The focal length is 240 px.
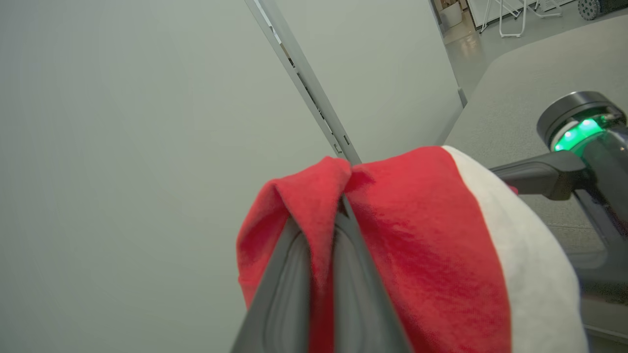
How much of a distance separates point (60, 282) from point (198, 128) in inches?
14.87

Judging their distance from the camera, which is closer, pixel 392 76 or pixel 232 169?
pixel 232 169

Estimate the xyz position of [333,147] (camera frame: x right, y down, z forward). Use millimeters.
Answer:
(58, -123, 761)

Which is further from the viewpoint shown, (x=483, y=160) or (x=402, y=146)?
(x=402, y=146)

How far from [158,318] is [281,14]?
0.809m

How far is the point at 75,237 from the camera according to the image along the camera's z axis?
0.400 m

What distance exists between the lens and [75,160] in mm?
403

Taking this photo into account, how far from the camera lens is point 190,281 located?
20.17 inches

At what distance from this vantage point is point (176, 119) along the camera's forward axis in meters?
0.506

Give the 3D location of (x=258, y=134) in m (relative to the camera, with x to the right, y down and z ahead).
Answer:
(-0.145, -0.135, 0.616)

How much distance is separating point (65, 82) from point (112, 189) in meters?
0.205

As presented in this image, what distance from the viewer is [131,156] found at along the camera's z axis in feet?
1.494

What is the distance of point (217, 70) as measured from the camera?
561 millimetres

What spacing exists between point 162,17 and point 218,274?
581 mm

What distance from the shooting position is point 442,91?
115.2cm

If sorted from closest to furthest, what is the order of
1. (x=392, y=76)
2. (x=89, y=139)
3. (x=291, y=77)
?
(x=89, y=139), (x=291, y=77), (x=392, y=76)

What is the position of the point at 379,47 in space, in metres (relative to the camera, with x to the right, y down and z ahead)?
(0.241, -0.524, 0.892)

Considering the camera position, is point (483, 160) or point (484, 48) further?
point (484, 48)

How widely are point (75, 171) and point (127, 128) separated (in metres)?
0.116

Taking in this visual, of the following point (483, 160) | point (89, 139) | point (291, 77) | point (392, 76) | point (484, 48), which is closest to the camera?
point (89, 139)

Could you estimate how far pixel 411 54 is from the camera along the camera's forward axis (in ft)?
3.333

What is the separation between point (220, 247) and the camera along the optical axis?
1.811 ft

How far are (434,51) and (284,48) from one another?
84.0 centimetres
